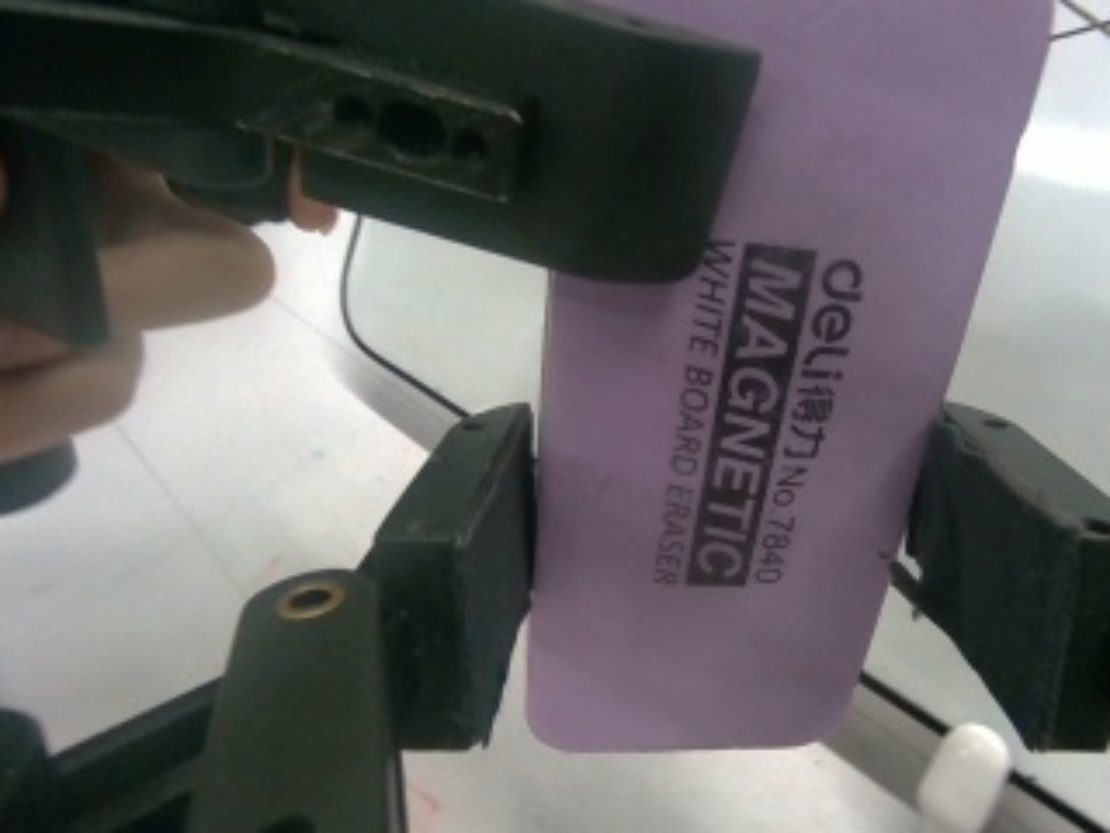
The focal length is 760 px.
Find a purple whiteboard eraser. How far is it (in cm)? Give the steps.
Position in the image: (744, 386)
Opposite edges: (550, 315), (938, 406)
Size in the image = √((938 − 550)² + (406 − 315)²) = 399 px
Physical size ≈ 4.7 cm
Distance = focal length × physical size ÷ size in the image = 760 × 4.7 ÷ 399 = 9.0 cm
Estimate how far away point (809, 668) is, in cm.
10.0
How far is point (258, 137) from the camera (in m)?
0.070
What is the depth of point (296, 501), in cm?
27.9
